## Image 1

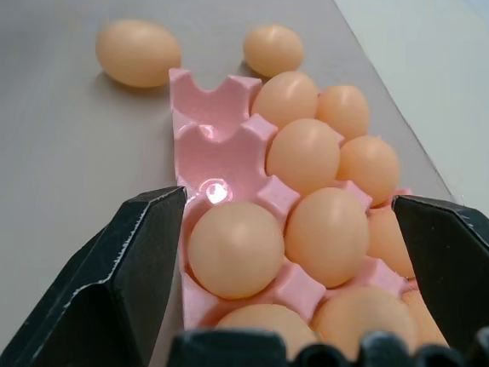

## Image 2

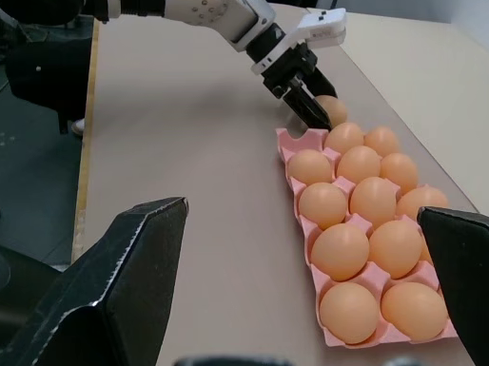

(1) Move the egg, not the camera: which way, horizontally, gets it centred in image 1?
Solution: Right
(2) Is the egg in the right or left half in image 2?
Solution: Right
